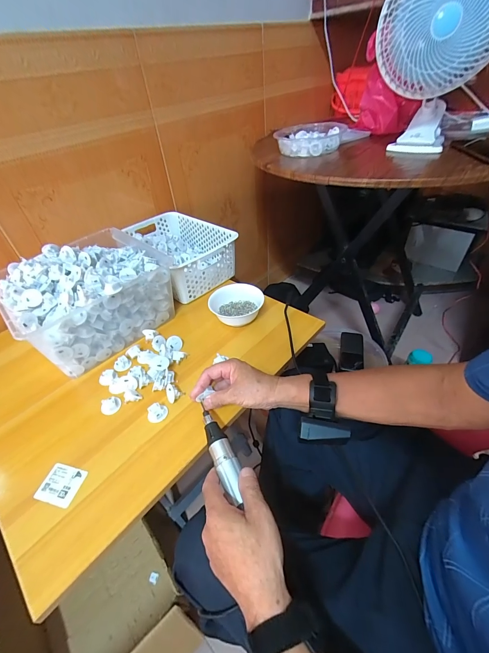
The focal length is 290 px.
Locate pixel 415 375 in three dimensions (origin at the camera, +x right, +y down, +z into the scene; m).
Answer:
(0.223, 0.064, 0.385)

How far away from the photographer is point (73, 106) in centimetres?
58.6

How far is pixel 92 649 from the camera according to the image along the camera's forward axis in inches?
23.62

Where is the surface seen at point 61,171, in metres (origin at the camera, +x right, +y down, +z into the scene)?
(-0.398, -0.335, 0.618)

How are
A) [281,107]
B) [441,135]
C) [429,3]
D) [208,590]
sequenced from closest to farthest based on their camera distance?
[208,590]
[429,3]
[441,135]
[281,107]

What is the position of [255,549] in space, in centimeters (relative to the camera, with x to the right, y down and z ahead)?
(1.0, 21.2, 27.5)

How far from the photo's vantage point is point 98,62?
58.6cm

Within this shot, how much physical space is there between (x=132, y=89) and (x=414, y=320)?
123.4 centimetres

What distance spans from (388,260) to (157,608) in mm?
1510

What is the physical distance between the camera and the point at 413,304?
1.124 m

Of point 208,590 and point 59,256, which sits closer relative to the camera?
point 208,590

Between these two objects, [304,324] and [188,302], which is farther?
[188,302]

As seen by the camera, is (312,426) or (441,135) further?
(441,135)

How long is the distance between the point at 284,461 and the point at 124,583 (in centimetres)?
52.0

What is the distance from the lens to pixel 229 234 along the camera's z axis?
2.330 ft

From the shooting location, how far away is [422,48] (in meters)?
0.533

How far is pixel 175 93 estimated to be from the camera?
2.339 feet

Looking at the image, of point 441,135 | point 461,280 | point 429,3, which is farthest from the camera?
point 461,280

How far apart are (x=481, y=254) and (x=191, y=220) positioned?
115.8 cm

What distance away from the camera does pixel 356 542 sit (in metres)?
0.392

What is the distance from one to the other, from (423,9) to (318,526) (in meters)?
1.011

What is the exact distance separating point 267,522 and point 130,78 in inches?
33.13

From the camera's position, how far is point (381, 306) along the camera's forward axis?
127.7 centimetres
